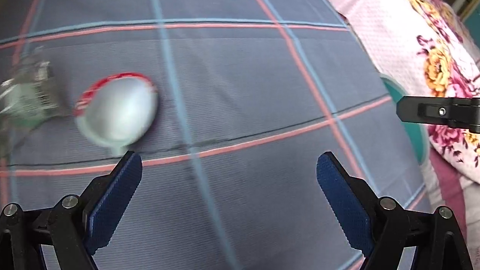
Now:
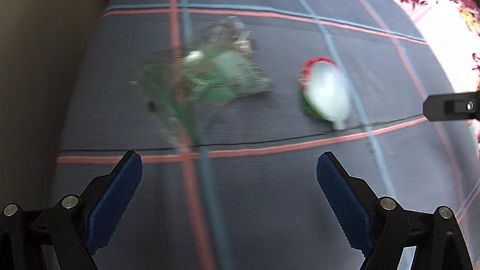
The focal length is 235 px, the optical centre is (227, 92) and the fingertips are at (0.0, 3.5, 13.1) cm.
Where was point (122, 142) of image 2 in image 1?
out of view
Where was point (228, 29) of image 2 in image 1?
[34, 58]
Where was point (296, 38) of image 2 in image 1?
[125, 51]
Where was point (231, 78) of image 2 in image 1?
[13, 110]
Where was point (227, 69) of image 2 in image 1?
[9, 102]
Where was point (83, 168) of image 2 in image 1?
out of view
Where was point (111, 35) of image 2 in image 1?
out of view
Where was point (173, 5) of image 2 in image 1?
[22, 36]
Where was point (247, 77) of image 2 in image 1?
[27, 107]
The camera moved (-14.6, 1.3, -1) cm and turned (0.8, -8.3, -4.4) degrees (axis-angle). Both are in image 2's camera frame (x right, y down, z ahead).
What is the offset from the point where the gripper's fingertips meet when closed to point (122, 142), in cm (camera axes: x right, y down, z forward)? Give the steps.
In image 1: out of view, so can't triangulate
Depth: about 15.0 cm
Right of the camera: about -7.4 cm
Down from the camera: about 3.5 cm
From the fingertips = (right, down, depth) - fingertips = (-7.4, 3.5, 15.0) - (0.0, 3.5, 13.1) = (-7.4, 0.0, 1.9) cm
Between the fingers? no
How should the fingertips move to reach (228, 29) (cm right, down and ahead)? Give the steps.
In image 1: (34, 58)
Lens distortion: too large to triangulate
Depth: about 19.2 cm
Right of the camera: about 0.1 cm
Down from the camera: about -5.3 cm
From the fingertips = (right, down, depth) - fingertips = (0.1, -5.3, 19.2) - (0.0, 3.5, 13.1) = (0.1, -8.8, 6.1) cm
Between the fingers? no
